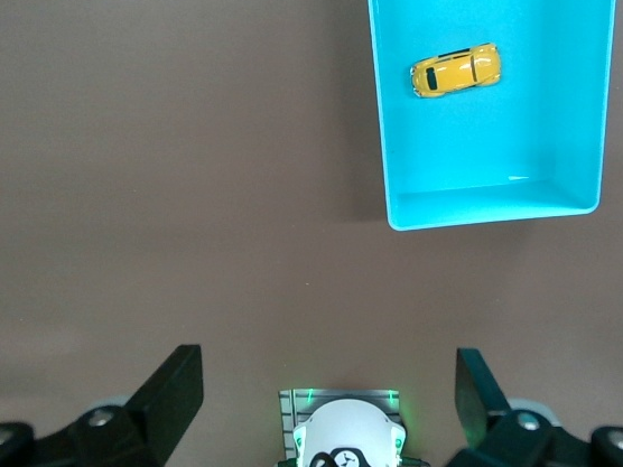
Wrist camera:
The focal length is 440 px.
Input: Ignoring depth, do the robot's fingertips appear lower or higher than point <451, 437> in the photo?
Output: Higher.
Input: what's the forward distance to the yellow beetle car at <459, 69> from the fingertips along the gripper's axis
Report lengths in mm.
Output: Roughly 363 mm.
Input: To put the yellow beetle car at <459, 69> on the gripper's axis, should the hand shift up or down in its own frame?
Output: Up.
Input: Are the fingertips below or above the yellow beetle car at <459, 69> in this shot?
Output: Below.
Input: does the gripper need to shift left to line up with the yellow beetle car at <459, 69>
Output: Nope.
